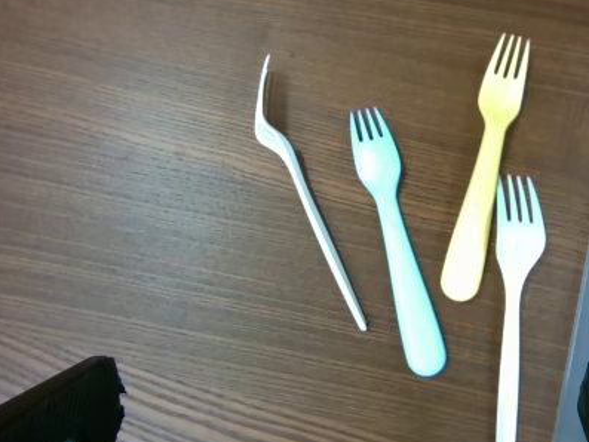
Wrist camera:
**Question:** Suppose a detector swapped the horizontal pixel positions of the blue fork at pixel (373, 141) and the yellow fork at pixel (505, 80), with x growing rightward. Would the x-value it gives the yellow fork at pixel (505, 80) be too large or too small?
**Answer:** Too small

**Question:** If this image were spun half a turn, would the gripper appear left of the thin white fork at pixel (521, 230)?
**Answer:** No

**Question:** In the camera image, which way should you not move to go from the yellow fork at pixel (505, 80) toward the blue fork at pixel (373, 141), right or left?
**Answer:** Right

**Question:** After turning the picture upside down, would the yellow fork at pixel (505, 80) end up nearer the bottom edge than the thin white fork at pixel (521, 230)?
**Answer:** Yes

